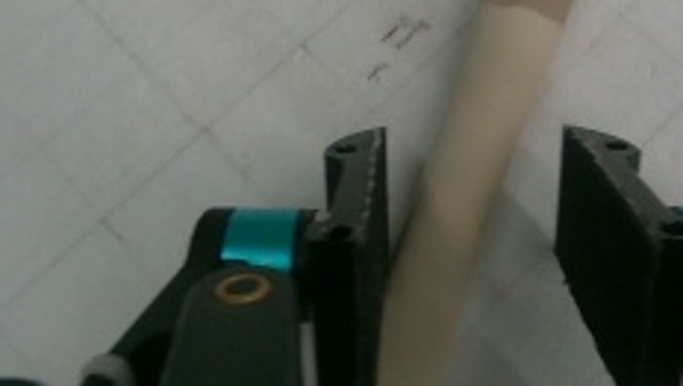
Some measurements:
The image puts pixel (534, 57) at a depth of 11 centimeters.
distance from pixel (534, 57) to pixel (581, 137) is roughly 3 centimeters
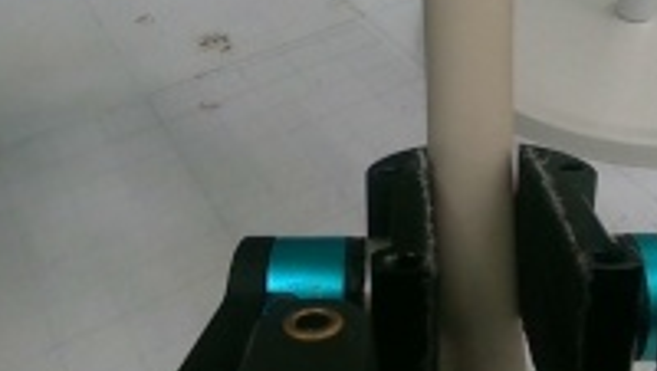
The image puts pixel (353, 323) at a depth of 7 centimeters.
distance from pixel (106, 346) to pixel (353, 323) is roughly 21 centimeters
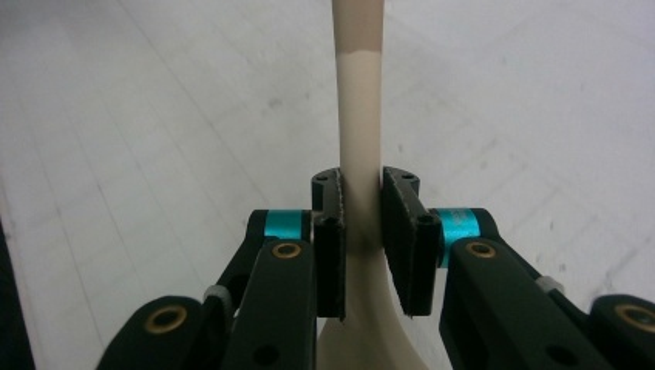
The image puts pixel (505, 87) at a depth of 20 centimeters.
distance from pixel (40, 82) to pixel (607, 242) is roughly 36 centimeters
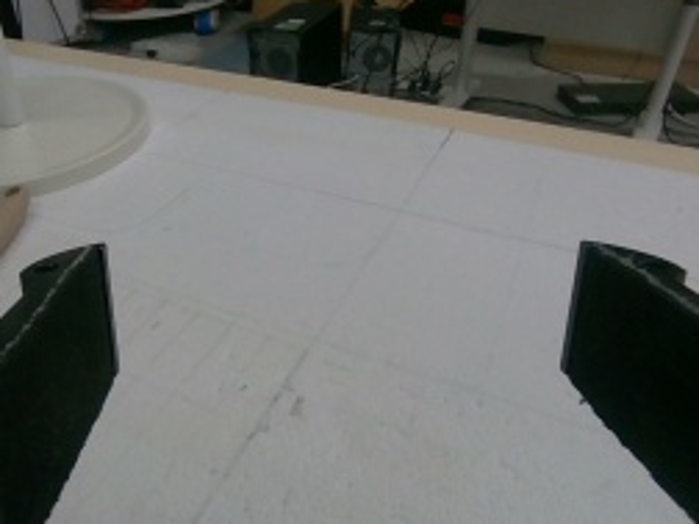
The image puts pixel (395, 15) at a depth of 187 centimeters.
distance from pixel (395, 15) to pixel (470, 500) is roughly 186 centimeters
